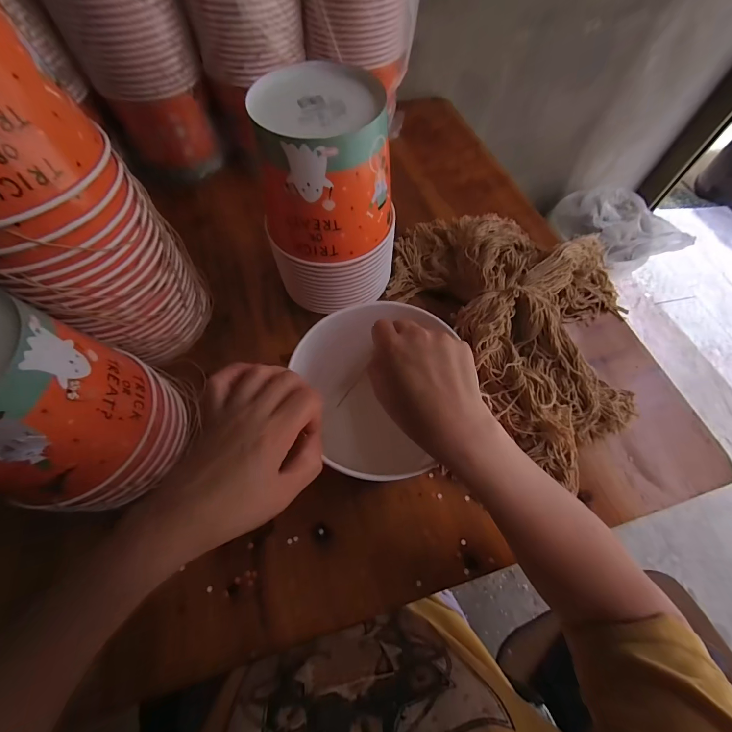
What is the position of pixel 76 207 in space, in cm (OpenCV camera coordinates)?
(-24.5, -13.5, 28.7)

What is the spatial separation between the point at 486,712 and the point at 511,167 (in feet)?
3.715

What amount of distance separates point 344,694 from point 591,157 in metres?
1.351

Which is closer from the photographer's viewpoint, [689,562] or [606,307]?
[606,307]

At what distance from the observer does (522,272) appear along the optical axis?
437mm

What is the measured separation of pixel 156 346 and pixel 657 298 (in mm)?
1842

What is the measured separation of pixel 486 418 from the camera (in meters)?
0.237

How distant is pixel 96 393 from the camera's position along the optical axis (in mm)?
288

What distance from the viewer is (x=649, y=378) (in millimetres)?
436

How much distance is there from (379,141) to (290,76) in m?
0.110

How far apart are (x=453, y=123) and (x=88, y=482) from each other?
2.805 feet

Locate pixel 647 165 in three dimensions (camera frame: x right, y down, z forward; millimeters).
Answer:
(909, -647, 1092)

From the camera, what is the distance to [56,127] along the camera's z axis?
0.258 m

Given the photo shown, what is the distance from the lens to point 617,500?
1.225ft

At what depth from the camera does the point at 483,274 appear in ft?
1.436

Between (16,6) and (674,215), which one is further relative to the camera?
(674,215)

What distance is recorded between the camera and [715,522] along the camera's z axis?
97.0cm

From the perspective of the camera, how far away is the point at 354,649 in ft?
0.919

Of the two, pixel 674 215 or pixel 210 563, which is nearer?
pixel 210 563

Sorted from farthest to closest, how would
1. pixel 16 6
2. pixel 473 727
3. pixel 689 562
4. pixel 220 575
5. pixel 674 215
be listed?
pixel 674 215 → pixel 689 562 → pixel 16 6 → pixel 220 575 → pixel 473 727

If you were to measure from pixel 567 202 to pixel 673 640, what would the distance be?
114.6 centimetres

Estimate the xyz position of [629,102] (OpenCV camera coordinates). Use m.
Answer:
(0.708, -0.708, 0.909)

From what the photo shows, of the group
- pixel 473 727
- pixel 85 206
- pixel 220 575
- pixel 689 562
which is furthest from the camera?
pixel 689 562
